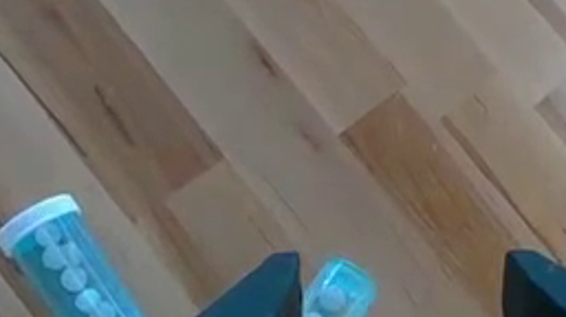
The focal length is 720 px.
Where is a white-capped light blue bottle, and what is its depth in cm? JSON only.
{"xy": [47, 241], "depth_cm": 22.6}
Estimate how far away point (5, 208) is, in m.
0.243
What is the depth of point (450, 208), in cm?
30.2
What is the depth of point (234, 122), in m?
0.283
